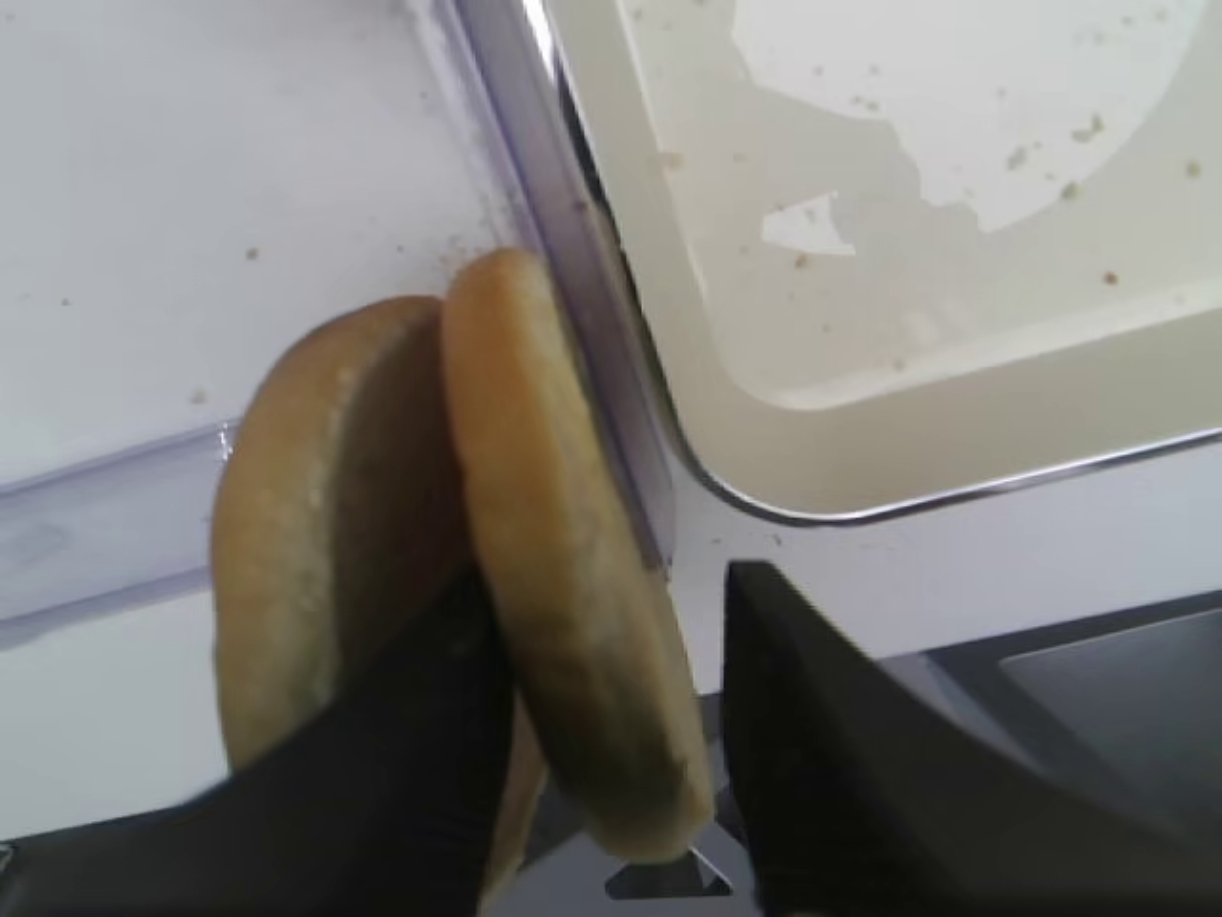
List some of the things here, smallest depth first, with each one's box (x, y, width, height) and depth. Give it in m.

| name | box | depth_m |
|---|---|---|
| white plastic tray | [552, 0, 670, 522] | 0.166 |
| clear plastic strip | [0, 424, 235, 197] | 0.200 |

